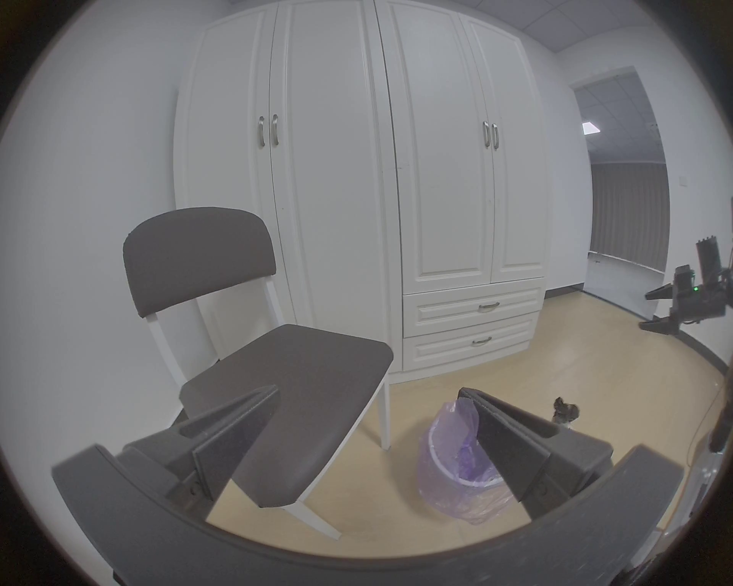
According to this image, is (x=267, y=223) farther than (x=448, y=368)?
No

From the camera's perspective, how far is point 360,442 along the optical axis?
60.4 centimetres

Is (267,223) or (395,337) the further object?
(395,337)

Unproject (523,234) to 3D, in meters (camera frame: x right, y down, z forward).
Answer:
(0.690, -0.260, 0.704)

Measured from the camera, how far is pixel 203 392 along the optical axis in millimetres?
301

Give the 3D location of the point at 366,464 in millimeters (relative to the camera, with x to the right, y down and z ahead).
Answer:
(1, 559, 523)

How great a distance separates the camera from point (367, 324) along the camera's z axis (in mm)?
744

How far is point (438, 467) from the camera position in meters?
0.316

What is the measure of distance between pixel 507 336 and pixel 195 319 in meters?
1.599

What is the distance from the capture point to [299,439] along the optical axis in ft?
0.752

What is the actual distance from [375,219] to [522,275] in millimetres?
725

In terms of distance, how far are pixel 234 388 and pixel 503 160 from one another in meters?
1.107

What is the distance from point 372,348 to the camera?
0.435m

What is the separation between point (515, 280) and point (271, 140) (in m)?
1.106

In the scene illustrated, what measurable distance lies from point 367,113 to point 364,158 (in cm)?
16.5

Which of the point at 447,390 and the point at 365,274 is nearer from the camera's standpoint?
the point at 365,274

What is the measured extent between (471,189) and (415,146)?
0.841ft

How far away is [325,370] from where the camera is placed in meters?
0.374

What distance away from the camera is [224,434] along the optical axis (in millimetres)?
50

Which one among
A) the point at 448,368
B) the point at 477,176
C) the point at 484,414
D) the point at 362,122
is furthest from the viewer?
the point at 448,368

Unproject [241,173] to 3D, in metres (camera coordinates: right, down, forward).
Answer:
(-0.403, -0.388, 0.515)

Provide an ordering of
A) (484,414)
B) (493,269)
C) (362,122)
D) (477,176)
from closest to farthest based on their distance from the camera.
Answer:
(484,414) → (362,122) → (477,176) → (493,269)

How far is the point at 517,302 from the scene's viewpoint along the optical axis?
80.3cm
